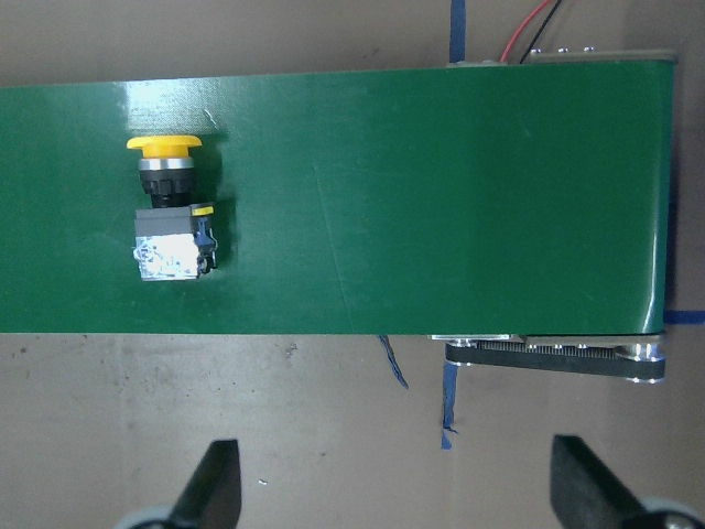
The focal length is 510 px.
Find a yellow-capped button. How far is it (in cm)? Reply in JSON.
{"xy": [155, 146], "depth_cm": 28.3}
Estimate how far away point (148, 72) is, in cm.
36.7
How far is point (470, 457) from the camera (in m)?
0.38
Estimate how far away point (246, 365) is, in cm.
38.8
